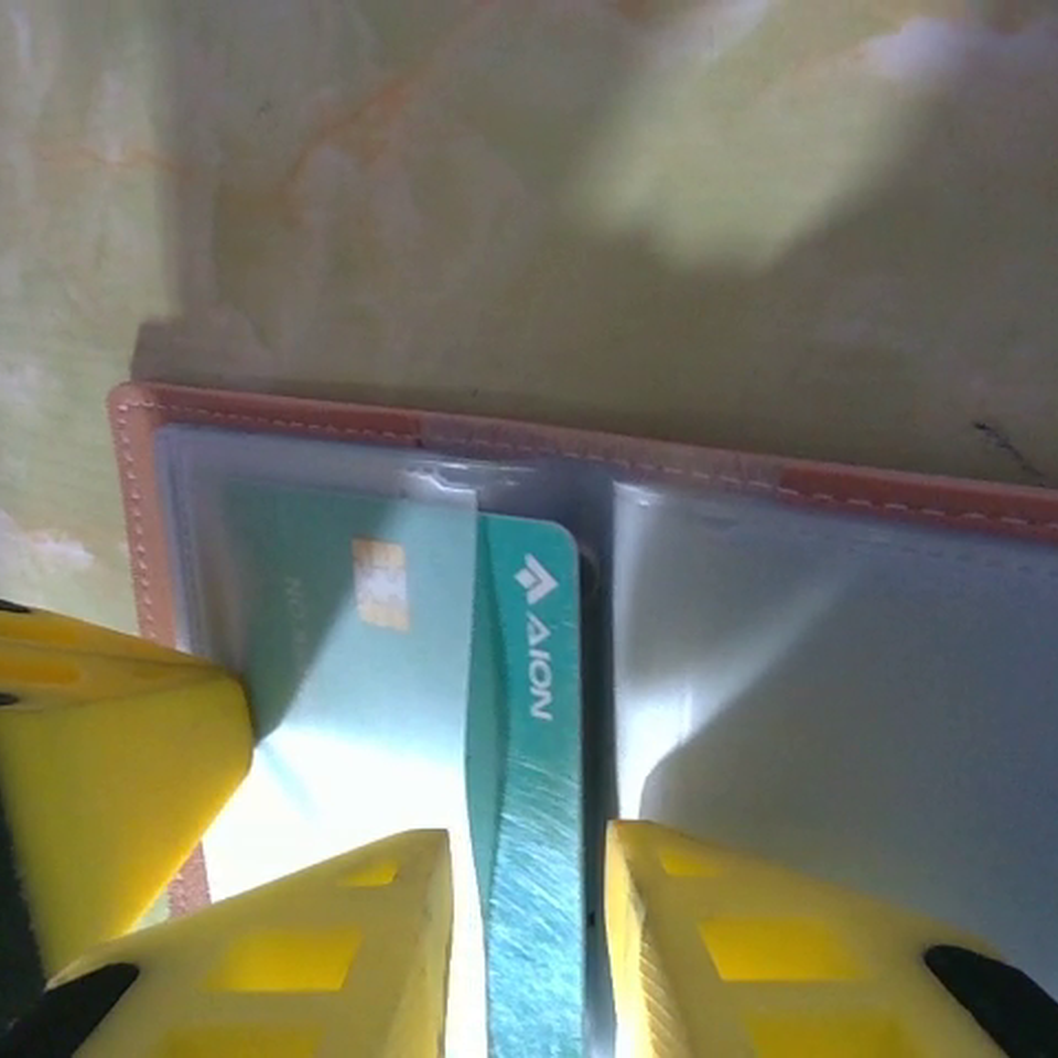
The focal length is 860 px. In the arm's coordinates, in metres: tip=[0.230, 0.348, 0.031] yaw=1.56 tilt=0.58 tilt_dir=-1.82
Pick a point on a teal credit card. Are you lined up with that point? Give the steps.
Teal credit card: pixel (523, 699)
Where the gripper would land: (568, 823)
Offset right in the image ≈ -0.005 m
Offset up in the image ≈ 0.015 m
Image right, in the arm's axes = (cos(yaw), sin(yaw)) = (cos(1.56), sin(1.56)) = (0.011, 1.000)
Image up, in the arm's axes = (-sin(yaw), cos(yaw)) = (-1.000, 0.011)
Move = offset right × image right + offset up × image up = -0.005 × (0.011, 1.000) + 0.015 × (-1.000, 0.011) = (-0.015, -0.005) m
New position = tip + move = (0.230, 0.348) + (-0.015, -0.005) = (0.215, 0.343) m
Length of the move = √((-0.015)² + (-0.005)²) = 0.016 m
Lined up (within 0.02 m)? 0.016 < 0.02, so yes
